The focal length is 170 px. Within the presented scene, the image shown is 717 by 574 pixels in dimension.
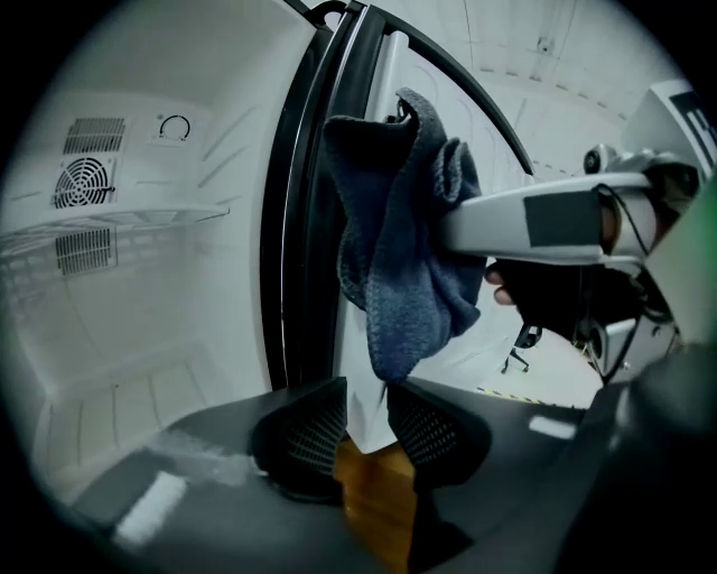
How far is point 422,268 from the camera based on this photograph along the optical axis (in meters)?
0.10

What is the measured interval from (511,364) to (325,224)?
2535 millimetres

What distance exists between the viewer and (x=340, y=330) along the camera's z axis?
12.3cm

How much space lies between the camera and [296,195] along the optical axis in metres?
0.09

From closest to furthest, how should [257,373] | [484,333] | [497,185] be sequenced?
[257,373], [497,185], [484,333]

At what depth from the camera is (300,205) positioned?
9.3 cm

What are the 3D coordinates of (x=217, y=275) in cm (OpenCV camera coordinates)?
(-13.7, -1.6, 12.8)

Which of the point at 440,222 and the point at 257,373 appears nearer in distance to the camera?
the point at 440,222

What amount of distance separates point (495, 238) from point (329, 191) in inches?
3.75

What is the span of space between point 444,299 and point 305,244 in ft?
0.28

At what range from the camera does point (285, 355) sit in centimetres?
13.1

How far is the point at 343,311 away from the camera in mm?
118

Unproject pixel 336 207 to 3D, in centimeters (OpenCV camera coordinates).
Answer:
(-1.7, -5.0, 9.3)

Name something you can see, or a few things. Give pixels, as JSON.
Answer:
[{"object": "cloth", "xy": [403, 248]}]

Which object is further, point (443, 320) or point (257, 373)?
point (257, 373)

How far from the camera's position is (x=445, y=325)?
0.272 feet

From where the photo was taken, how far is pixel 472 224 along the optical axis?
82 millimetres

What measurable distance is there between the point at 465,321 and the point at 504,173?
0.836 ft
